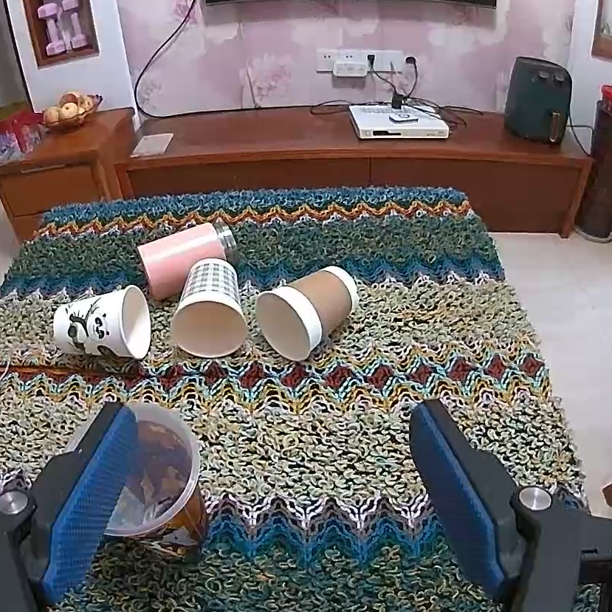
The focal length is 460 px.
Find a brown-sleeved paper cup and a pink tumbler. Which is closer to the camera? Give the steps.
Brown-sleeved paper cup: at (298, 314), depth ≈ 39.8 cm
Pink tumbler: at (167, 260), depth ≈ 48.5 cm
Compare the depths: 39.8 < 48.5
Closer to the camera: brown-sleeved paper cup
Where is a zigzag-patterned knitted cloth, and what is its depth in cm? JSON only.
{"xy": [323, 600], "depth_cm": 27.1}
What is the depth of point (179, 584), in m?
0.29
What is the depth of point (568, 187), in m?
1.48
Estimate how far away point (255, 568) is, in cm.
29.6
